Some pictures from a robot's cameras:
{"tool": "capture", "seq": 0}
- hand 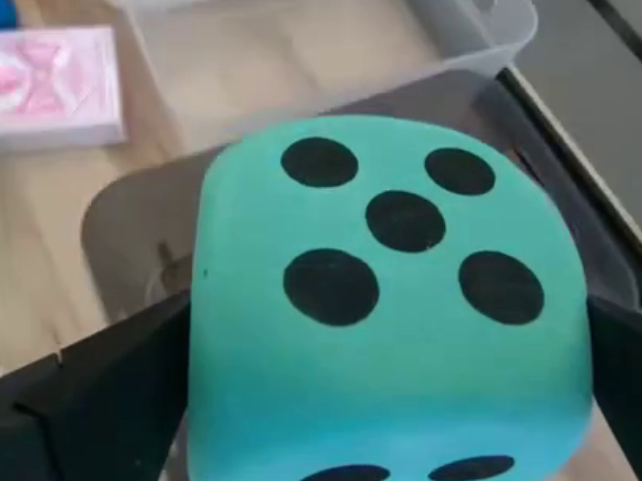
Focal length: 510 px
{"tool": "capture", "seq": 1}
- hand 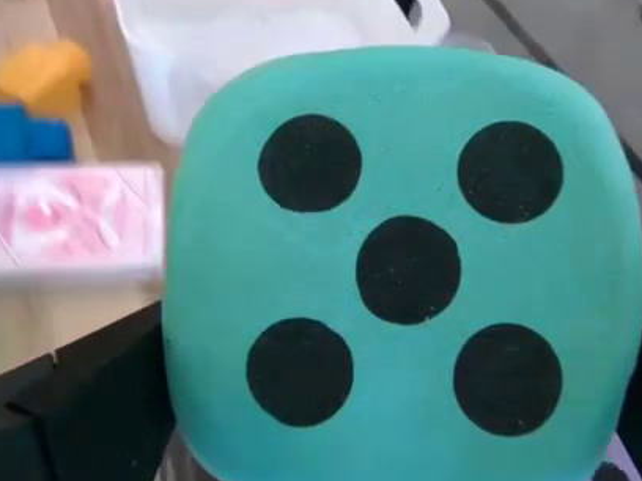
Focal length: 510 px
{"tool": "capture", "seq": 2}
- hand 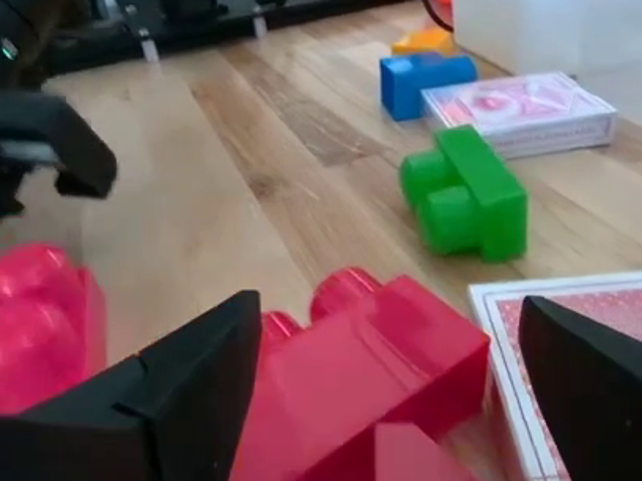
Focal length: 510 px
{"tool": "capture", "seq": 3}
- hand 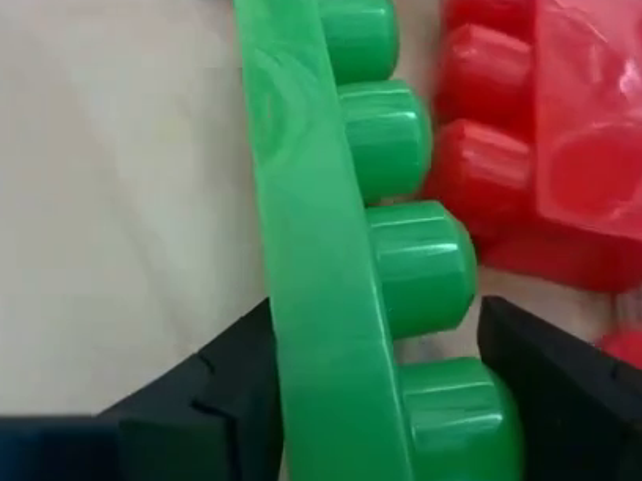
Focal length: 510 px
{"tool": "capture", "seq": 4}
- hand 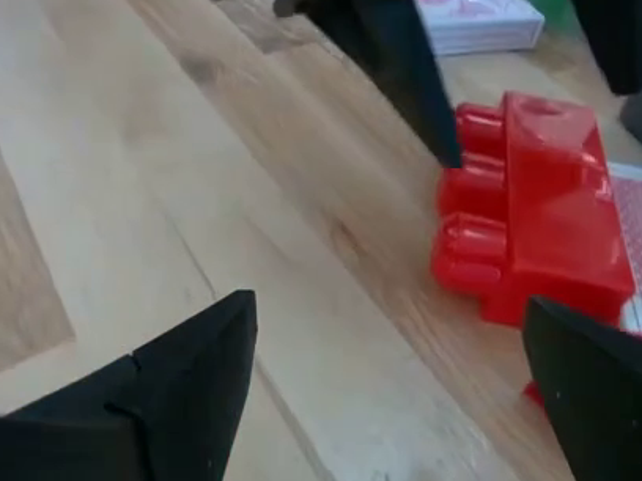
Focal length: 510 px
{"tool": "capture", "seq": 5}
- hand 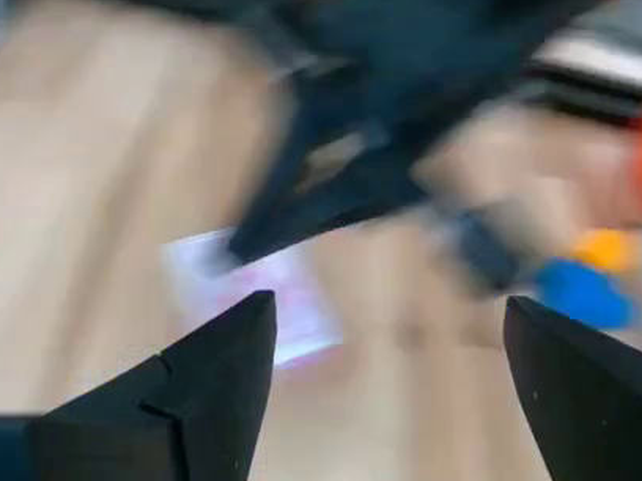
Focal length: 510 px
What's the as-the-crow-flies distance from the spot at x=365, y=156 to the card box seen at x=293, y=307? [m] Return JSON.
{"value_m": 0.123}

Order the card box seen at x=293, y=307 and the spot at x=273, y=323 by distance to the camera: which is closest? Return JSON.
{"value": "spot at x=273, y=323"}

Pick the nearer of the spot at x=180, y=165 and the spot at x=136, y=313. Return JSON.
{"value": "spot at x=136, y=313"}

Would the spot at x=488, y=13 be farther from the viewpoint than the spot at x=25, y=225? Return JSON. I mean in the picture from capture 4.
{"value": true}

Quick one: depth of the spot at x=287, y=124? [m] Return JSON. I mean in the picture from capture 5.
{"value_m": 0.211}

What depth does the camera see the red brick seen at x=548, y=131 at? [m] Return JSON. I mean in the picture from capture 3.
{"value_m": 0.118}

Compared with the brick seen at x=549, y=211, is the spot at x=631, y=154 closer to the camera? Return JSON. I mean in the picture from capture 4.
{"value": false}

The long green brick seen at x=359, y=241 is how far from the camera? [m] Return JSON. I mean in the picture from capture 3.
{"value_m": 0.088}

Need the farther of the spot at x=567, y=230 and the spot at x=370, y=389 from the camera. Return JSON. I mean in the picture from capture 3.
{"value": "spot at x=567, y=230"}

